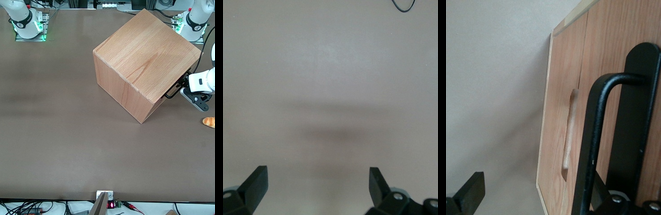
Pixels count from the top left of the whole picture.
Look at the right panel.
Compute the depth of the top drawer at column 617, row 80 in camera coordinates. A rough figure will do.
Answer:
105 mm
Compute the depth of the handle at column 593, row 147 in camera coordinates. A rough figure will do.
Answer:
102 mm
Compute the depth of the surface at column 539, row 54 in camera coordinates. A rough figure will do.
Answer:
334 mm
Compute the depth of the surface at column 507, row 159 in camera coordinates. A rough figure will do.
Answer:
352 mm
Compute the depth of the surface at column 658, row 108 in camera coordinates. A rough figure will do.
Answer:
101 mm
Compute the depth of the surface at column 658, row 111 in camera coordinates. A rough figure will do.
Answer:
100 mm
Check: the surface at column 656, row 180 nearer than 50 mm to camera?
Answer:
no
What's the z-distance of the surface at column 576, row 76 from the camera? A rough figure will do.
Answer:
206 mm
